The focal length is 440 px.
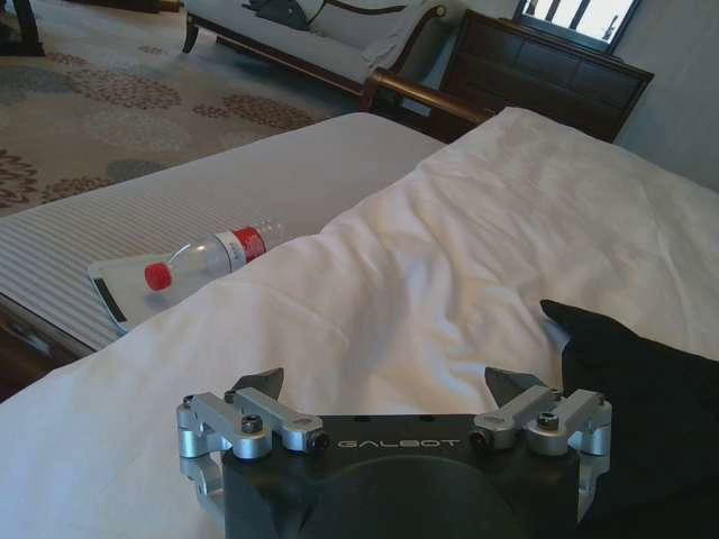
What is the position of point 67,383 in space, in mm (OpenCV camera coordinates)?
(-149, 56, 225)

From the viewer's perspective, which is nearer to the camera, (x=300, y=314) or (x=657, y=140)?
(x=300, y=314)

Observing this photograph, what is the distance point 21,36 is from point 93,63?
1.043 ft

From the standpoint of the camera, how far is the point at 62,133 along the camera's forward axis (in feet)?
5.535

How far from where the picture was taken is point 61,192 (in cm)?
139.3

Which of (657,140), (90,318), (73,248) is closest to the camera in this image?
(90,318)

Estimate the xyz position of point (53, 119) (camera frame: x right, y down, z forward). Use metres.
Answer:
(-1.213, -0.615, 1.751)

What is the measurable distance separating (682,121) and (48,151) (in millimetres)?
3433

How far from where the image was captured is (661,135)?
2884 mm

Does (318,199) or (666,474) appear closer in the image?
(666,474)

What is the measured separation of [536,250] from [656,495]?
1.089 ft

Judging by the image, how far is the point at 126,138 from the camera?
1802 mm

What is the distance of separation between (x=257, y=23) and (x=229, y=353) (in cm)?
317.6

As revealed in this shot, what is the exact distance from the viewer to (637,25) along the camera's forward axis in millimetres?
2696

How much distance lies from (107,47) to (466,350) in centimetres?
317.4

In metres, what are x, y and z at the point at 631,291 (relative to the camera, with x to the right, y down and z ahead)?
(0.327, 0.020, 0.530)

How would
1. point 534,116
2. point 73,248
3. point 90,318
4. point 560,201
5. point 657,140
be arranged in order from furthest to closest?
point 657,140, point 534,116, point 560,201, point 73,248, point 90,318

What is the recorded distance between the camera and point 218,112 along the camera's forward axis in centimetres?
235.2

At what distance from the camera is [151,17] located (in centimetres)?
371.4

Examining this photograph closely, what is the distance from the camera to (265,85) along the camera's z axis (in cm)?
303.3

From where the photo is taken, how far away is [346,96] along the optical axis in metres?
3.308

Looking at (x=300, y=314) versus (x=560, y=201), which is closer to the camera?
(x=300, y=314)

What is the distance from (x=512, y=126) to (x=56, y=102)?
6.099ft
